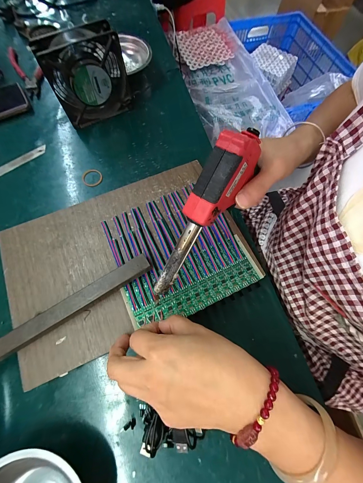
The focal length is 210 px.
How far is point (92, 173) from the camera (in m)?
0.359
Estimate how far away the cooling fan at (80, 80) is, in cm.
35.7
